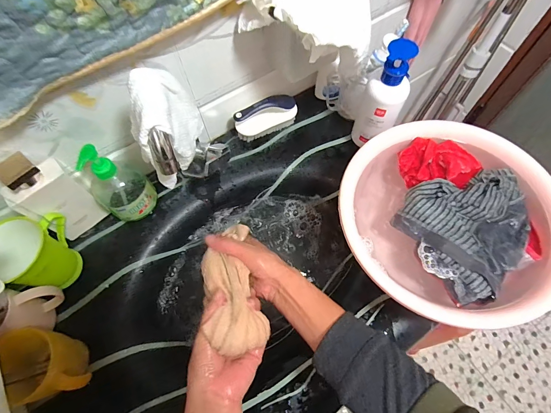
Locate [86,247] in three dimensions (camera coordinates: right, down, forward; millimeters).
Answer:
(-325, 71, 529)

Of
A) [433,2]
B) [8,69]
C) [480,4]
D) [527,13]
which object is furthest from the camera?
[527,13]

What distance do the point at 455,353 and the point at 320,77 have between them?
115.1 centimetres

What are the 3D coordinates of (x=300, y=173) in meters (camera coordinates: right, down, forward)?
(0.049, -0.067, 0.617)

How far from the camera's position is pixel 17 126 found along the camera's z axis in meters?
0.401

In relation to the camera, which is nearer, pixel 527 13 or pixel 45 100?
pixel 45 100

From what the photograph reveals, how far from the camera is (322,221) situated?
0.608 meters

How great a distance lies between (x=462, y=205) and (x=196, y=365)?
1.396ft

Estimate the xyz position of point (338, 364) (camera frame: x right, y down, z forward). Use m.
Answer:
(0.072, 0.180, 0.349)

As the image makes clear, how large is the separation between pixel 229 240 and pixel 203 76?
28.1 cm

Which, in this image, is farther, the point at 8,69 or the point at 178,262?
the point at 178,262

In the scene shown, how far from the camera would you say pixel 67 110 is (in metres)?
0.423

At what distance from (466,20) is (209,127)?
0.811 metres

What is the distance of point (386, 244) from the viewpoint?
19.65 inches

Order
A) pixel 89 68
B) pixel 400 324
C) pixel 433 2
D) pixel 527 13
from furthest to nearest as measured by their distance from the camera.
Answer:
pixel 527 13 → pixel 433 2 → pixel 400 324 → pixel 89 68

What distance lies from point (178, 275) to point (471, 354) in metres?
1.188

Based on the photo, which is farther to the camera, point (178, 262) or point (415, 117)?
point (415, 117)

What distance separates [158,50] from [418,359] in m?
1.263

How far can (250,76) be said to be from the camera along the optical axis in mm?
566

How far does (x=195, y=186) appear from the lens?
0.591 m

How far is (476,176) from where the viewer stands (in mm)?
487

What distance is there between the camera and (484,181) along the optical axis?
47.7 cm

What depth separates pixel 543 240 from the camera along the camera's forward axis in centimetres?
44.9
